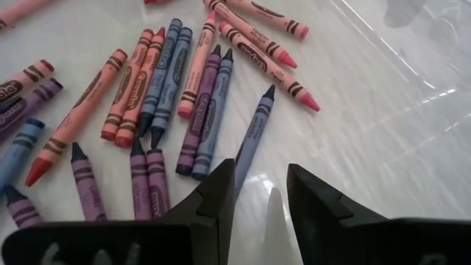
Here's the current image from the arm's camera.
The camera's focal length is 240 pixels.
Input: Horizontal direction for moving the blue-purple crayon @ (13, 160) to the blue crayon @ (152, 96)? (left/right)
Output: Right
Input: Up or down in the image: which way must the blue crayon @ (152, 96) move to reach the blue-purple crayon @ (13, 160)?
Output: Down
